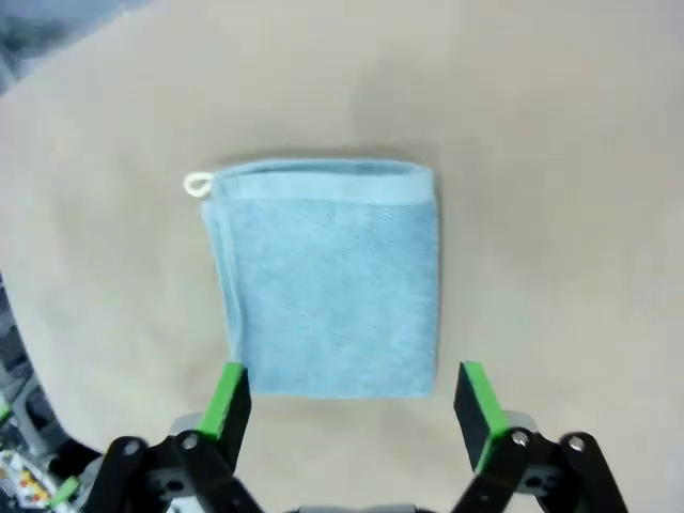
Tell me the distance between the surface at (637, 326) and the surface at (348, 438). Round it.
0.28 metres
Estimate how far from the lens the surface at (387, 468) is. Round it.
0.36 metres
what is distance of the surface at (150, 409) to the camera
Round it.
0.43 metres
